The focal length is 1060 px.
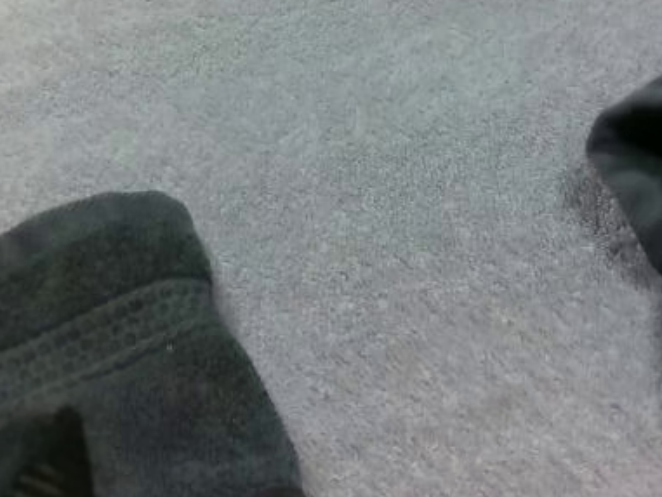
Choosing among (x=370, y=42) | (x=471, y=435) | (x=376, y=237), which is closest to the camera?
(x=471, y=435)

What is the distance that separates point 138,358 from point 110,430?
0.091 ft

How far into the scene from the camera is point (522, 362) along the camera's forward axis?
1.230ft

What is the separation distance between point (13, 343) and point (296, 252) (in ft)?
0.37

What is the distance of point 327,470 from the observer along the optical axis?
35.7 centimetres

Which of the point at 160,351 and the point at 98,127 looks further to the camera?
the point at 98,127

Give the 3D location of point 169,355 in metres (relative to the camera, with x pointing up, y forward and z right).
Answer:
(-0.036, 0.361, -0.055)

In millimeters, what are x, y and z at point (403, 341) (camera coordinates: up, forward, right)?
(-34, 386, 27)

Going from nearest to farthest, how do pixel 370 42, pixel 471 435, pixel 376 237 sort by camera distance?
pixel 471 435
pixel 376 237
pixel 370 42

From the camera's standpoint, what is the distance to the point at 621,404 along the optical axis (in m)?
0.36

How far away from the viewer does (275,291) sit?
0.41 m

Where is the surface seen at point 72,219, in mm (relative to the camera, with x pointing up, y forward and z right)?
(11, 392, -95)

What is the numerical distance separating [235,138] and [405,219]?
0.297 feet

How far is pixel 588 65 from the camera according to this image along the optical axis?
0.47 metres

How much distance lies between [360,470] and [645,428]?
9.6cm

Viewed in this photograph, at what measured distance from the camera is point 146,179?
0.45m

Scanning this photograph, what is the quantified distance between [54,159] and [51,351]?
128 mm

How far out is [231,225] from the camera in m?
0.43

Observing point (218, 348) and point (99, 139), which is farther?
point (99, 139)

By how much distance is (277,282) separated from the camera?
1.343ft

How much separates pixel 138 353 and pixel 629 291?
0.18 metres

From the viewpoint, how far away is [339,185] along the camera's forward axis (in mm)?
439

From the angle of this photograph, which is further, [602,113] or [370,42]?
[370,42]
